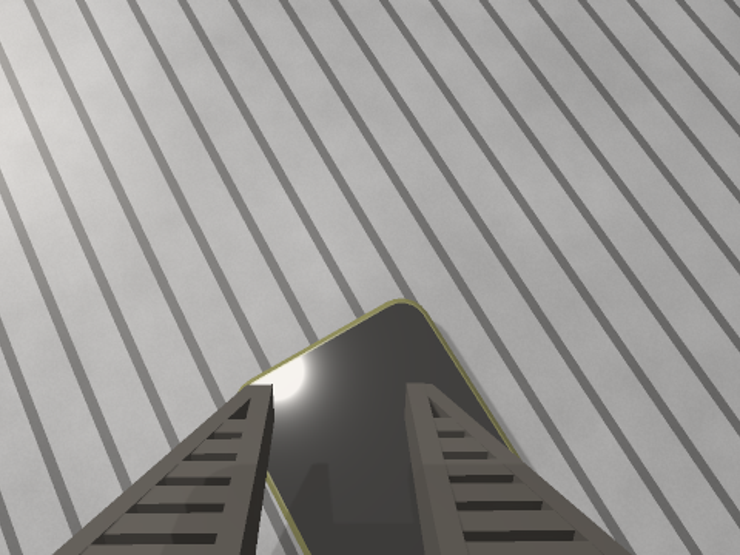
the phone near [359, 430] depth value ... 181 millimetres
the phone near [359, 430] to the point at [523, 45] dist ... 164 millimetres
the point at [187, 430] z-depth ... 185 millimetres
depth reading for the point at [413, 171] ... 217 millimetres
